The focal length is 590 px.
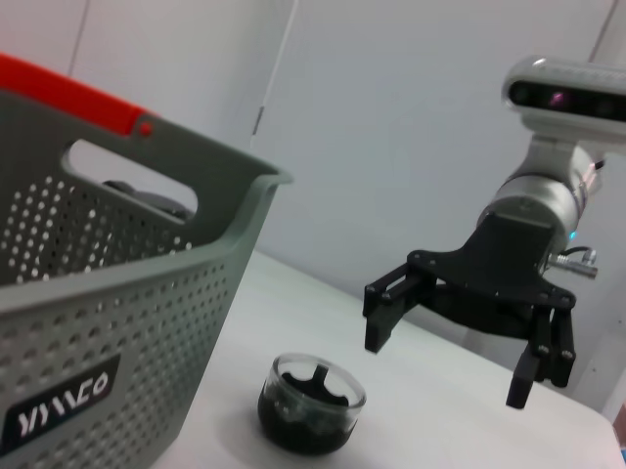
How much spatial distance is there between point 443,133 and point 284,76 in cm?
24.6

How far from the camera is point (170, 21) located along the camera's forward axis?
2.044 feet

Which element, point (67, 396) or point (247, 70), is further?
point (247, 70)

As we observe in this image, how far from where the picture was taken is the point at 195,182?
408 mm

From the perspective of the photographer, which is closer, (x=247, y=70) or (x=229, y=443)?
(x=229, y=443)

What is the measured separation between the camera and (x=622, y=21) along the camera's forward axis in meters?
0.758

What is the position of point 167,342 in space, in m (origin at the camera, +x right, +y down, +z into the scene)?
(-0.068, 0.051, 0.292)

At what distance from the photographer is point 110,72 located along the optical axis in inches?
22.41

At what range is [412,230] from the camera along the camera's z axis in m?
0.865

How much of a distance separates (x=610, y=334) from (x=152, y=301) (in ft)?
2.542

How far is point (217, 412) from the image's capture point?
44.9 cm

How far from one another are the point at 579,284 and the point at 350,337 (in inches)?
14.39

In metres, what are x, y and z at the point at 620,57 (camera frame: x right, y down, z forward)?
(0.400, -0.231, 0.767)

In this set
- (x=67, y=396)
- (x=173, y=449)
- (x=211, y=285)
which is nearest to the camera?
(x=67, y=396)

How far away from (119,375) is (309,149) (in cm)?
66.1

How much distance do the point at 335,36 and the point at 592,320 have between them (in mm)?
542

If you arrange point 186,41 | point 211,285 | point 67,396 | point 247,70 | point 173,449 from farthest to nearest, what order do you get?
point 247,70, point 186,41, point 173,449, point 211,285, point 67,396

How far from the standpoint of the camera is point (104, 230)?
0.437 metres

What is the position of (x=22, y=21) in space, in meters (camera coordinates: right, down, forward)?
(-0.216, -0.164, 0.456)

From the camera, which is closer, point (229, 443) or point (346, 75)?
point (229, 443)

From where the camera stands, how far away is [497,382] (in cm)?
73.7

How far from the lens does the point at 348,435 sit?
456 mm

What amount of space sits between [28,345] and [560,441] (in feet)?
1.949
